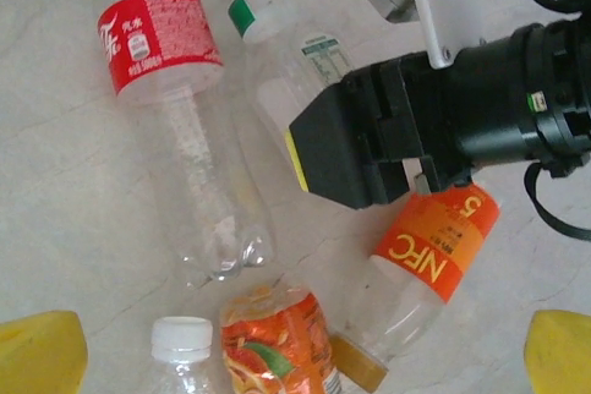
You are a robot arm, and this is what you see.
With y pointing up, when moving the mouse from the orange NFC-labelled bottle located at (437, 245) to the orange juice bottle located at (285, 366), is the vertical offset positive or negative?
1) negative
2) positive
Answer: 1
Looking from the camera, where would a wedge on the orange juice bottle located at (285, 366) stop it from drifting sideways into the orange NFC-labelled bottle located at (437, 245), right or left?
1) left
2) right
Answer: 2
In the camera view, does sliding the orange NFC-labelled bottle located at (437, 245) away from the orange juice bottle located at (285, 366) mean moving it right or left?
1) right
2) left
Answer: 1
